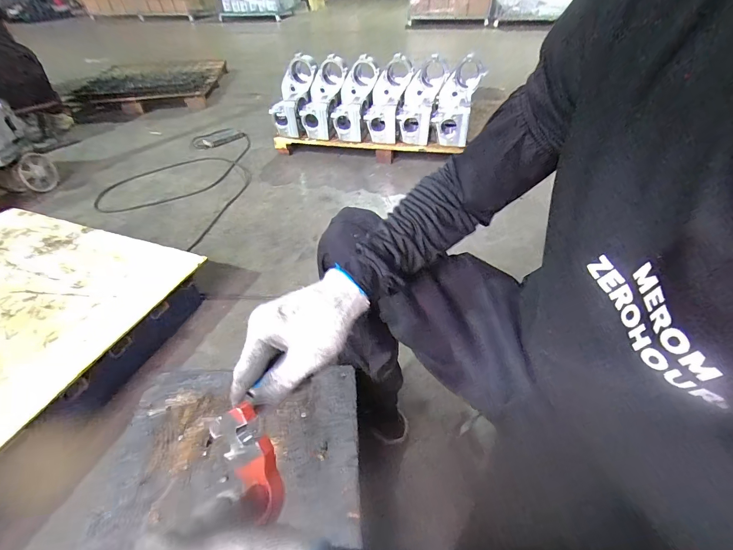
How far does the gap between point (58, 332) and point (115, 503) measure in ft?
1.959

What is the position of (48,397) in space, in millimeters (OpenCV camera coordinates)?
(-674, 258, 722)

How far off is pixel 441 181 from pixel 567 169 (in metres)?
0.142

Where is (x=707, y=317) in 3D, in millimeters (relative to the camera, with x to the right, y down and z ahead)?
(182, 23, 183)

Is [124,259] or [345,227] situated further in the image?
[124,259]

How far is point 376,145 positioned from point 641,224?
5.247 ft

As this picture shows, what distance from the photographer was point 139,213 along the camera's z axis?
4.949ft

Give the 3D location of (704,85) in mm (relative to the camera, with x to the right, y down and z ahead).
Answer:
(182, -102, 184)

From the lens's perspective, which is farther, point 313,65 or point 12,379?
point 313,65

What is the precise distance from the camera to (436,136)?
1592 millimetres

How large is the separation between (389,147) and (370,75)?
33.1 centimetres

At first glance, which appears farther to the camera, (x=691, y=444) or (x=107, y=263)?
(x=107, y=263)

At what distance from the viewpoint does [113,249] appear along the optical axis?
1.086m

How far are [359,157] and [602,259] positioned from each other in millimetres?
1646

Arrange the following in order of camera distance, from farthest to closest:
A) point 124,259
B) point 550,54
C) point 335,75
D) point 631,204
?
point 335,75
point 124,259
point 550,54
point 631,204

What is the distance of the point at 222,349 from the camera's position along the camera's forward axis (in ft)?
3.110

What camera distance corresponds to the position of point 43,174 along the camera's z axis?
172.9cm

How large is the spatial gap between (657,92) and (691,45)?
2.3cm

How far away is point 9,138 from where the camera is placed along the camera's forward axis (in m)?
1.562

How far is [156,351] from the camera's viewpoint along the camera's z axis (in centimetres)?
92.2

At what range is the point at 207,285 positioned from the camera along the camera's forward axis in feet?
3.660

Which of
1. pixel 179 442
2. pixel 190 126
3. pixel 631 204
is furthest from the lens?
pixel 190 126

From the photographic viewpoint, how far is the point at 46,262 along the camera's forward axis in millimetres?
1028
